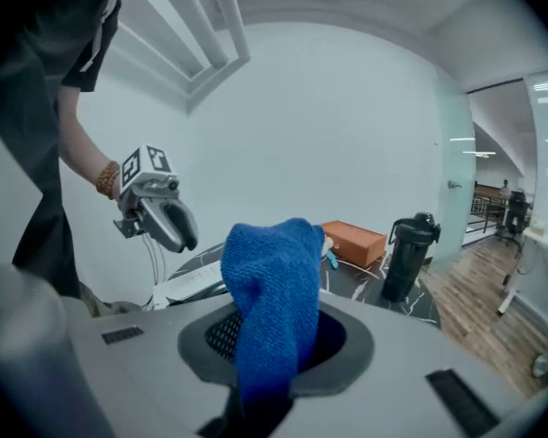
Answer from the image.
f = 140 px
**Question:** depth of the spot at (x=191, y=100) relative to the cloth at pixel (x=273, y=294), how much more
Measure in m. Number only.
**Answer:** 0.807

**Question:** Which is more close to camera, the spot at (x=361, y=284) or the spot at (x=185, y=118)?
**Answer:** spot at (x=361, y=284)

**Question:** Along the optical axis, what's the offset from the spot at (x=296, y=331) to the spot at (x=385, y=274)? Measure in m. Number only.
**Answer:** 0.287

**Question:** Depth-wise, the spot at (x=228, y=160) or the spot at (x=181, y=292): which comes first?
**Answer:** spot at (x=181, y=292)

